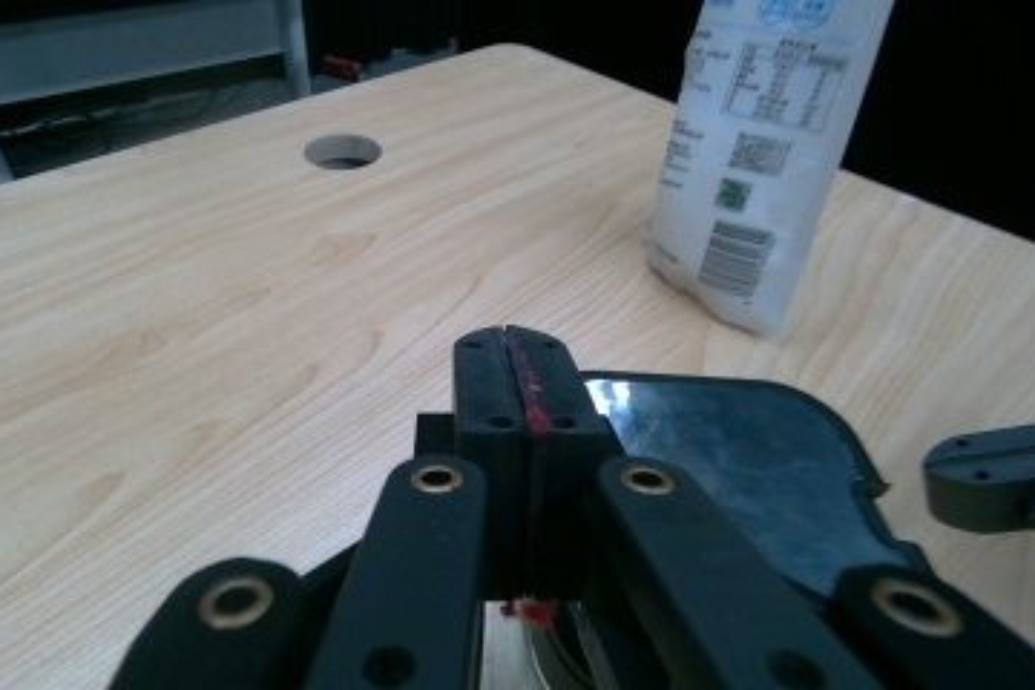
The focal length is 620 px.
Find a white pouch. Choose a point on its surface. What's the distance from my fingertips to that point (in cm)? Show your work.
Where the fingertips would meet: pixel (499, 381), depth ≈ 11.2 cm
White pouch: pixel (780, 64), depth ≈ 24.0 cm
Ahead = object depth − fingertip depth = 24.0 − 11.2 = 12.8 cm
Right of the fingertips ≈ 12.2 cm
Down from the fingertips ≈ -11.6 cm
Straight-line distance = √(ahead² + right² + down²) = √(12.8² + 12.2² + (-11.6)²) = 21.1 cm
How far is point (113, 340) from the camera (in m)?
0.27
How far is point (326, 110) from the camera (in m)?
0.45
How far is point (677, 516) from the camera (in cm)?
6.5
